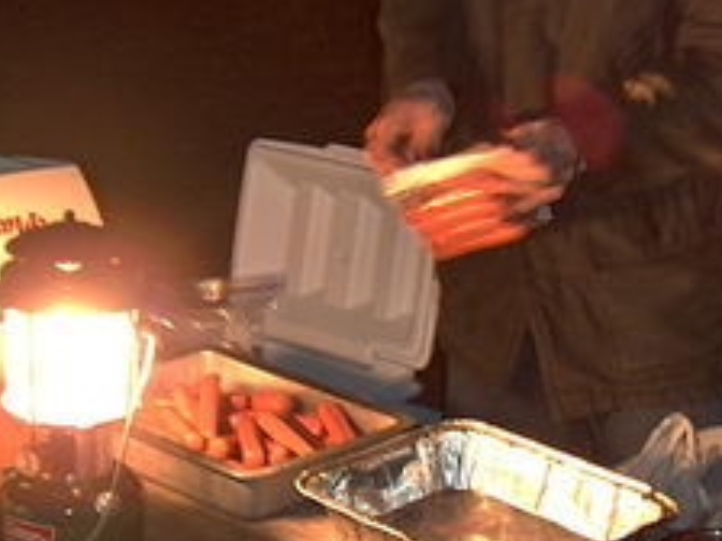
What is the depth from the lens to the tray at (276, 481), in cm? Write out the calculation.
Opposite edges: (160, 363), (376, 440)
Actual size across the view: about 24.1 cm
Apparent size = sqrt((376 - 160)^2 + (440 - 363)^2) = 229 px
Focal length: about 2060 px
Depth = focal length * actual size / apparent size = 2060 * 24.1 / 229 = 216.8 cm
